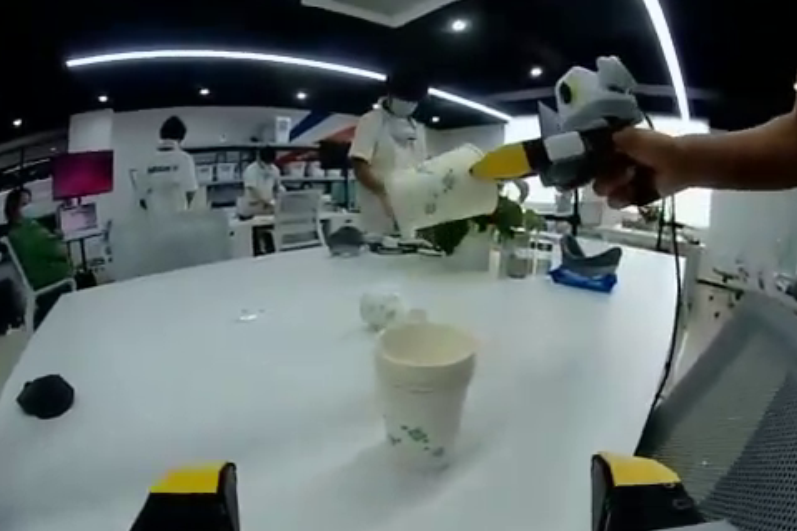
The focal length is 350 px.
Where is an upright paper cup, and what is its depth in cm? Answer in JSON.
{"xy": [423, 388], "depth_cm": 22.2}
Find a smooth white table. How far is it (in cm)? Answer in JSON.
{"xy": [122, 400], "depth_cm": 29.9}
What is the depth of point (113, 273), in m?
0.810
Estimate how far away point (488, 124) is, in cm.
585.2
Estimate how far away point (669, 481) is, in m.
0.072
